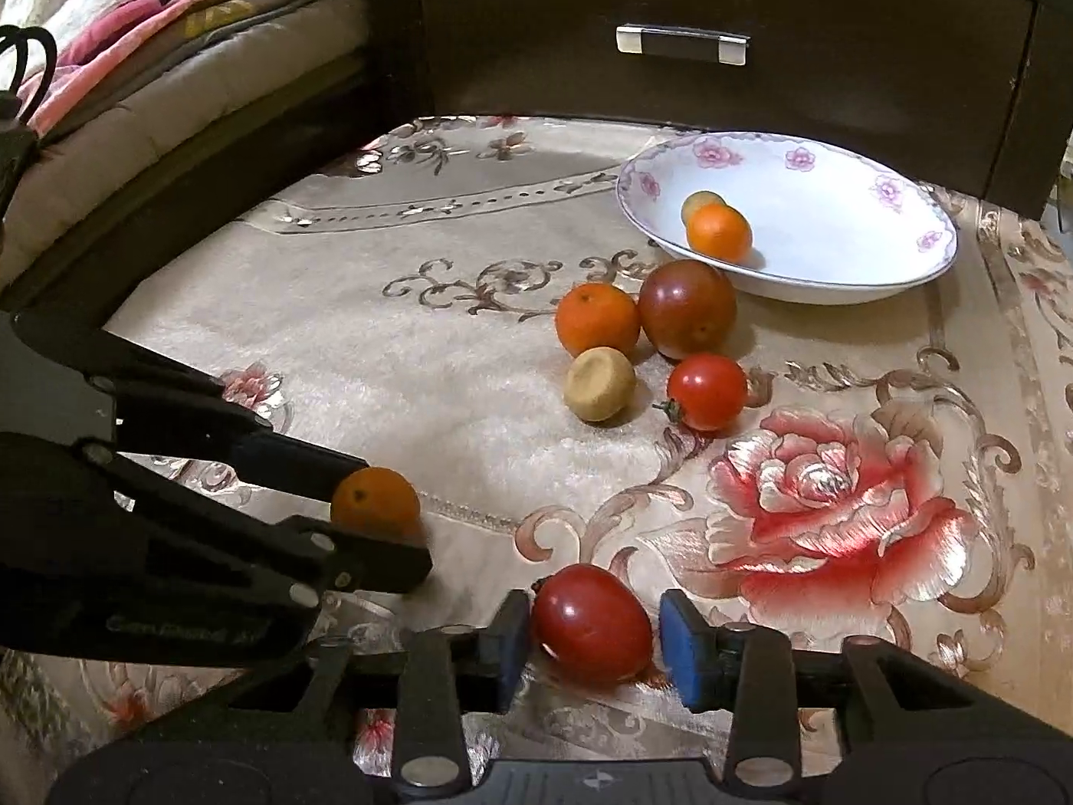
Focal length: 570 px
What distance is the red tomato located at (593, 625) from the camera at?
0.132 metres
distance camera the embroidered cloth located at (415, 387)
0.237 metres
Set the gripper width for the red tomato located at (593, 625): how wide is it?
0.027 metres
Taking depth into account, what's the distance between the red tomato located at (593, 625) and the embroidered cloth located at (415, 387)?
0.150 metres
